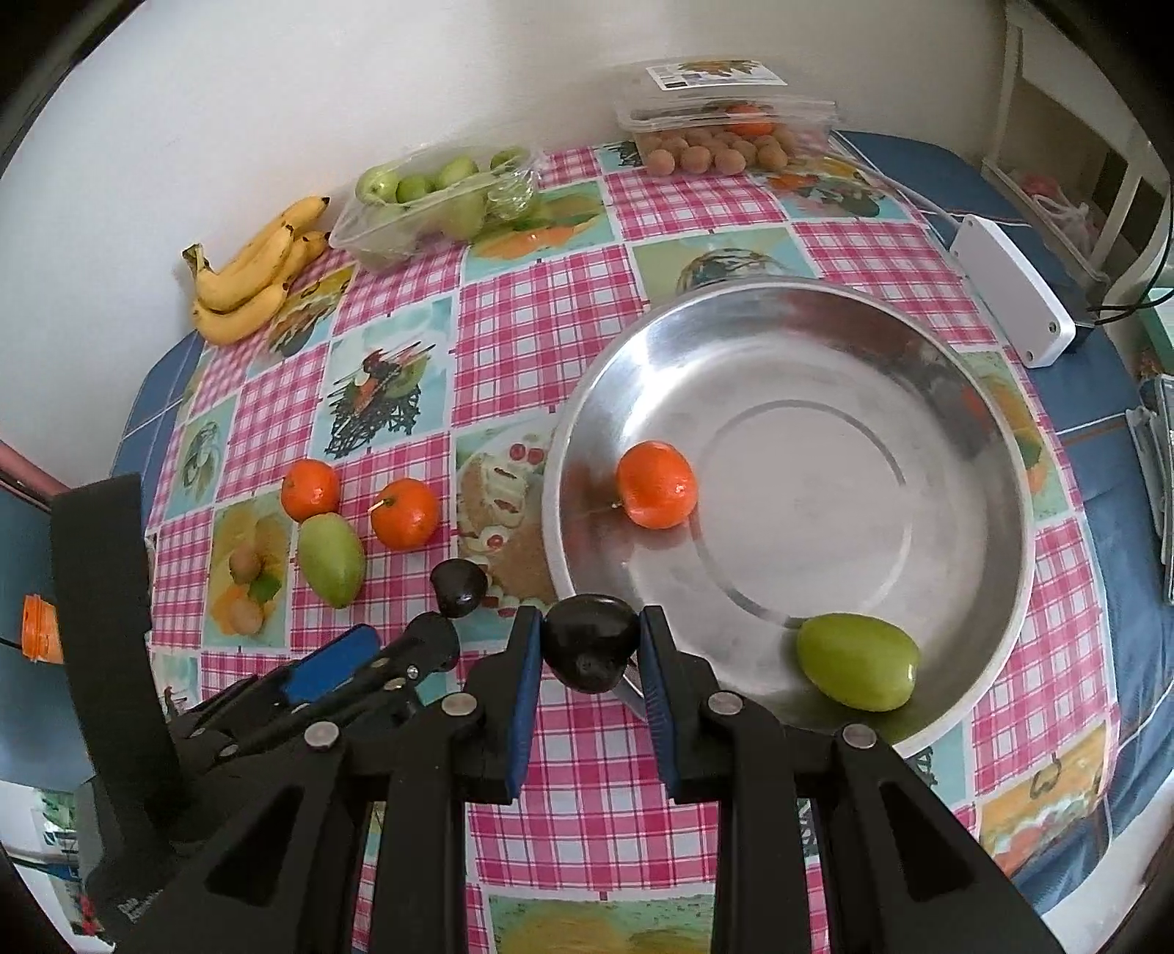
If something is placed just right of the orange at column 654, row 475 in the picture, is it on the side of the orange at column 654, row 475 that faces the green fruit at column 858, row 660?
yes
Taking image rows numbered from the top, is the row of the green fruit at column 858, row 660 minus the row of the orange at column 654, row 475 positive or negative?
positive
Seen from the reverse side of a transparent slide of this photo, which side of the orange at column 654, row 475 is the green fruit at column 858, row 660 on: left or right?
left
